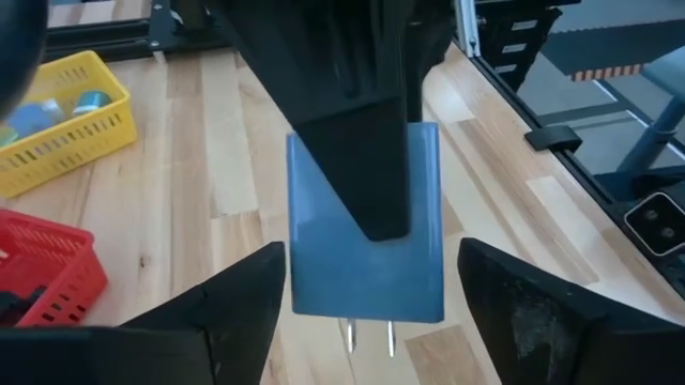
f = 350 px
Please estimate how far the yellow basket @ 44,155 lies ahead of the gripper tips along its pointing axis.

8.3 inches in the pointing direction.

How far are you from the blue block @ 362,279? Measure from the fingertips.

My estimate: 0.5 inches.

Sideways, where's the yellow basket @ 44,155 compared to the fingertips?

For the yellow basket @ 44,155: 11.3 inches left.

